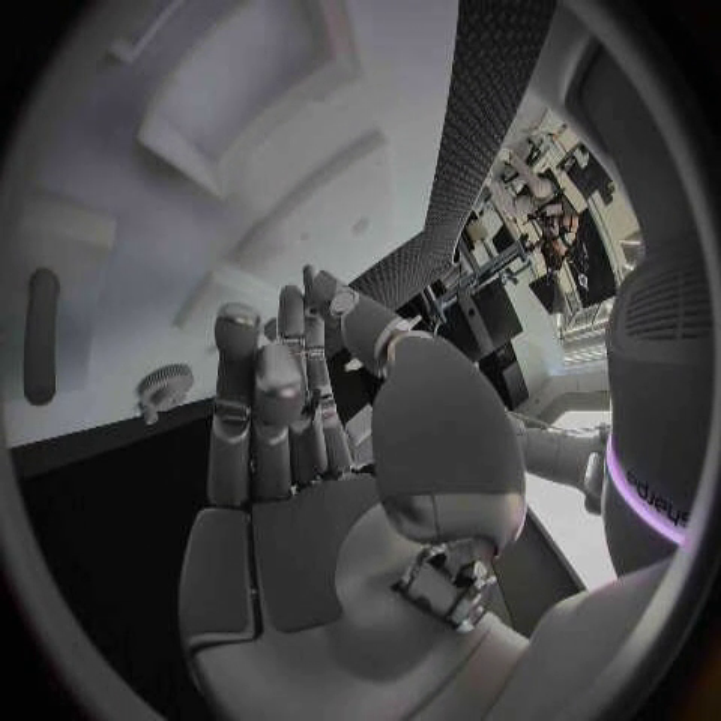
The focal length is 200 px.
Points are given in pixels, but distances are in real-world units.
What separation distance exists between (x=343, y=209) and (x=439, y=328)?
117.1 cm

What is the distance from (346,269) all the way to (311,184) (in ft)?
0.396

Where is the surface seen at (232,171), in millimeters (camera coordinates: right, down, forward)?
(-56, -68, 66)

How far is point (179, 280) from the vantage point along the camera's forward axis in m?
0.091

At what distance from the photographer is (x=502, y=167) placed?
1352 millimetres

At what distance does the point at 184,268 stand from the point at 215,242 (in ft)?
0.077

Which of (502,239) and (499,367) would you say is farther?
(499,367)

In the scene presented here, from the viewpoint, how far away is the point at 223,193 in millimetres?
71

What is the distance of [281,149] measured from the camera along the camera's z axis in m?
0.071

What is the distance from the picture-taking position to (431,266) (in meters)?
0.429

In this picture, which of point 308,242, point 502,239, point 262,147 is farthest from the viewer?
point 502,239

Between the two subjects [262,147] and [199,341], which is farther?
[199,341]

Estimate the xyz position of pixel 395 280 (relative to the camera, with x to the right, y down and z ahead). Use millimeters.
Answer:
(77, -122, 372)

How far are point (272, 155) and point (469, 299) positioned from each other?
1198mm

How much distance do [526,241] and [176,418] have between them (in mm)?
2591

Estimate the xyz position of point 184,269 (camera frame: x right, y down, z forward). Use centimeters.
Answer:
(-10.1, -4.2, 8.8)

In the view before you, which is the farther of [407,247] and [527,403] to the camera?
[527,403]

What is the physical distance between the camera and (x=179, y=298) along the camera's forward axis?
0.101 m

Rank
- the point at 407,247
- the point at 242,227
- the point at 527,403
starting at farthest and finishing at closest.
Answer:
the point at 527,403 > the point at 407,247 > the point at 242,227

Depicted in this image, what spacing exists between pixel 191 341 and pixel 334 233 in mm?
146

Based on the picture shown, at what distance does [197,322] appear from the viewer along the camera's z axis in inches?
5.20

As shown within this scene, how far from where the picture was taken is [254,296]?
0.154 m

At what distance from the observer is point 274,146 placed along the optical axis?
6.8 centimetres
